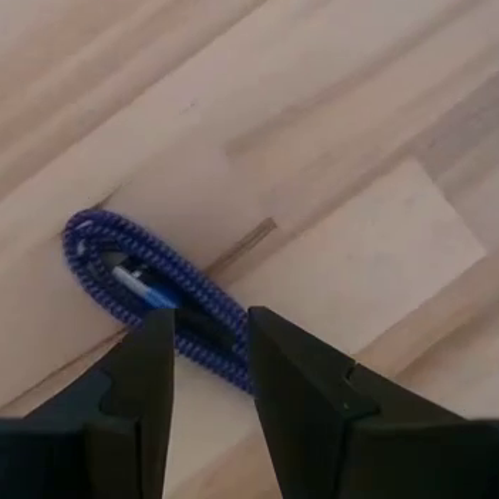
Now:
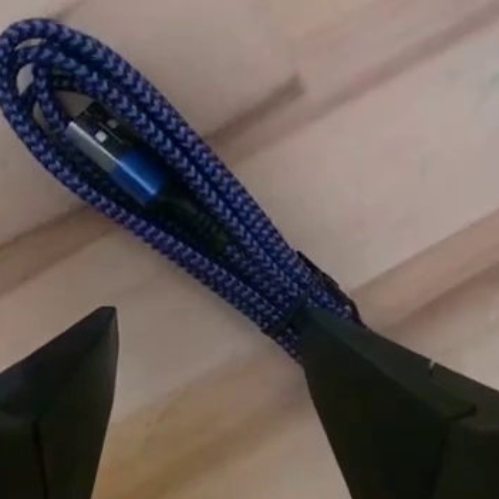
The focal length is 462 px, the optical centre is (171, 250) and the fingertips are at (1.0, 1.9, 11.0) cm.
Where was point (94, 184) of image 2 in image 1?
[132, 309]
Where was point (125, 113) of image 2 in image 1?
[151, 258]
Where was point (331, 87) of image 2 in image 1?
[295, 220]
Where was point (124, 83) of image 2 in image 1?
[148, 240]
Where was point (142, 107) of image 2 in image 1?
[161, 254]
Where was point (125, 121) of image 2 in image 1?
[152, 263]
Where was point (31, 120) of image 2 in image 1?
[88, 271]
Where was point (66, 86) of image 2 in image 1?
[110, 247]
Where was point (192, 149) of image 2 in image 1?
[197, 278]
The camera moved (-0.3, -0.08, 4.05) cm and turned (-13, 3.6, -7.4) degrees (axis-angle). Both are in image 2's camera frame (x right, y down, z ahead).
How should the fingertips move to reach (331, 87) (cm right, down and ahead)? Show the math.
Match in image 1: (295, 220)
Lens distortion: small
With the camera's turn undone = (295, 220) rotated by (13, -3.6, 7.4) degrees = (278, 128)
Parallax in x = 278 - 331 = -53 px
Pixels from centre = 278 - 171 = 107 px
Depth = (focal length * move right - pixels from centre * move ahead) / parallax = (462 * (-0.3) - 107 * 4.05) / (-53) = (-138.6 - 433.35) / (-53) = -571.95 / (-53) = 10.8 cm
Right of the camera = (x - centre x) * depth / focal length = (331 - 171) * 10.8 / 462 = 3.7 cm
Down from the camera = (y - centre y) * depth / focal length = (87 - 250) * 10.8 / 462 = -3.8 cm
From the fingertips = (right, down, depth) - fingertips = (3.7, -3.8, 10.8) - (1.0, 1.9, 11.0) = (2.7, -5.7, -0.2) cm
Is that point where the fingertips would close? no
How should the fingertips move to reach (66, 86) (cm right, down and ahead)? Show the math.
Match in image 1: (110, 247)
Lens distortion: small
With the camera's turn undone = (110, 247) rotated by (13, -3.6, 7.4) degrees = (86, 130)
Parallax in y = 130 - 86 = 44 px
Pixels from centre = 130 - 250 = -120 px
Depth = (focal length * move down - pixels from centre * move ahead) / parallax = (462 * (-0.08) - (-120) * 4.05) / 44 = (-36.96 - (-486)) / 44 = 449.04 / 44 = 10.2 cm
Right of the camera = (x - centre x) * depth / focal length = (66 - 171) * 10.2 / 462 = -2.3 cm
Down from the camera = (y - centre y) * depth / focal length = (86 - 250) * 10.2 / 462 = -3.6 cm
From the fingertips = (right, down, depth) - fingertips = (-2.3, -3.6, 10.2) - (1.0, 1.9, 11.0) = (-3.3, -5.5, -0.8) cm
Is that point where the fingertips would close? no
